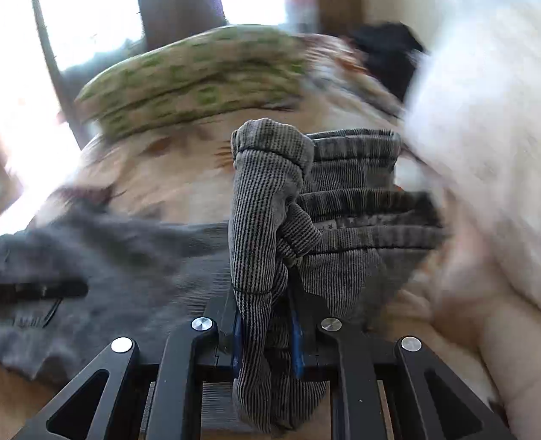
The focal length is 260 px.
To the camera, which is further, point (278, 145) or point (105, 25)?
point (105, 25)

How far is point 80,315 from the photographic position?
7.08 inches

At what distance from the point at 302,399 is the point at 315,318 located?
5.6 centimetres

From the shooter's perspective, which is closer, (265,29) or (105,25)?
(265,29)

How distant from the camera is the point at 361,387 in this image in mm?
53

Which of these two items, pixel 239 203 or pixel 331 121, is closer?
pixel 239 203

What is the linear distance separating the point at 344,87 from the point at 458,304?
430 mm

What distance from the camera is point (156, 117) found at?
45.7cm

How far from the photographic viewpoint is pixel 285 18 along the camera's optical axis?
34.29 inches

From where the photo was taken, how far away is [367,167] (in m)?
0.151

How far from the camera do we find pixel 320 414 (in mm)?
138

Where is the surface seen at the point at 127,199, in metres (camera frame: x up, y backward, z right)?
(0.027, -0.330, -0.201)

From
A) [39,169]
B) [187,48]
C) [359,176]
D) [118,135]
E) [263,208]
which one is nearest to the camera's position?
[263,208]

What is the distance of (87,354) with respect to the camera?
0.162 meters

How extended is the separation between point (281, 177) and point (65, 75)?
1.541 meters

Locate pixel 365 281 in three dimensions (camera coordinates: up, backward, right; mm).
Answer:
(-32, -127, 49)

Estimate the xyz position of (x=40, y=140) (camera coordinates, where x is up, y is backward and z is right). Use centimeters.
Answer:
(56.6, -132.3, -171.4)

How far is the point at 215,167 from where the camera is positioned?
1.162 feet

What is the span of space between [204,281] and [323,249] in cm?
10.3

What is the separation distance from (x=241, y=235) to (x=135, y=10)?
4.194 feet

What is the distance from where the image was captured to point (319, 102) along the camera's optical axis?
458 millimetres

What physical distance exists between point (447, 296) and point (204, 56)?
50.4 cm

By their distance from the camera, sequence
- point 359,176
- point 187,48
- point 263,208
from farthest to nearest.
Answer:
point 187,48, point 359,176, point 263,208
